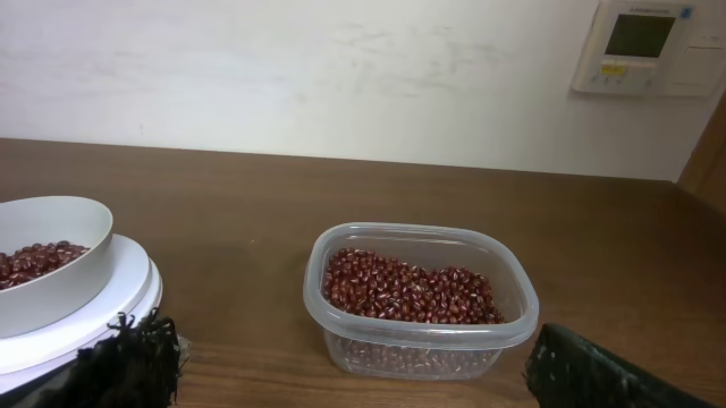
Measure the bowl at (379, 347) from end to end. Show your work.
Real span ≈ 15.6 cm
Opposite edges: (304, 296), (538, 308)
Span in pixels = √((538 − 304)² + (308 − 296)²) = 234 px
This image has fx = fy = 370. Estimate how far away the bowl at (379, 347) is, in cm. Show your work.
Distance from the camera = focal length × real span ÷ span in pixels = 370 × 15.6 ÷ 234 = 24.7 cm
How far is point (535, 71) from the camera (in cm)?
56.0
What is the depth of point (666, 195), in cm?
59.3
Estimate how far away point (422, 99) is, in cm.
58.3
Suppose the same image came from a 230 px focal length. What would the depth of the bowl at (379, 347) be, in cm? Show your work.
Distance from the camera = focal length × real span ÷ span in pixels = 230 × 15.6 ÷ 234 = 15.3 cm
